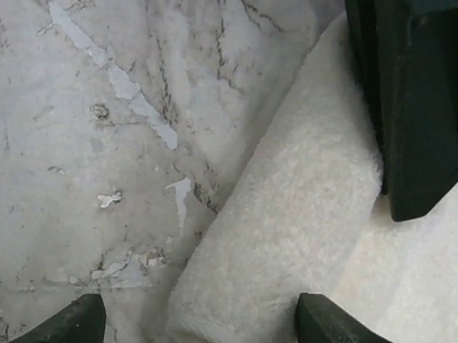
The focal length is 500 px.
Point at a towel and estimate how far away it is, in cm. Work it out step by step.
Pixel: (272, 255)
Endpoints: (241, 178), (358, 239)
Apparent size = √((358 − 241)² + (239 − 178)²) = 132 px
Physical size ≈ 4.5 cm
Distance from the camera = focal length × physical size / apparent size = 500 × 4.5 / 132 = 17.0 cm
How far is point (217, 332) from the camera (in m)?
0.150
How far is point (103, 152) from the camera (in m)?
0.170
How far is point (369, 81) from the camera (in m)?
0.176
